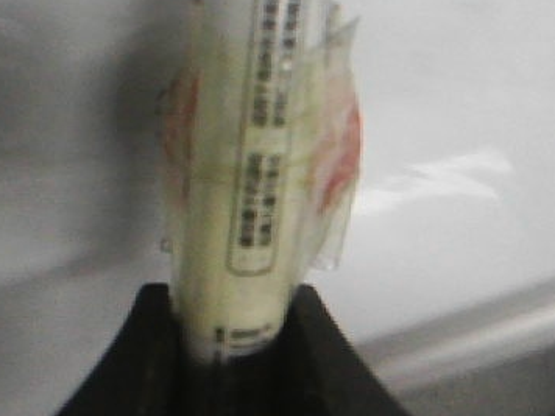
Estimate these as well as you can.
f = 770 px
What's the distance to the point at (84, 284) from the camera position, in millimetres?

154mm.

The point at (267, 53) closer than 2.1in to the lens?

No.

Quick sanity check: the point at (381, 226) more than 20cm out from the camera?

No.

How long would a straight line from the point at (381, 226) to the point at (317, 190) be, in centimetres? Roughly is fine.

7cm.

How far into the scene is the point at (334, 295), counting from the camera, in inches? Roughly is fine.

7in.

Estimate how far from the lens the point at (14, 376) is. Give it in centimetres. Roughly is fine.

17cm.

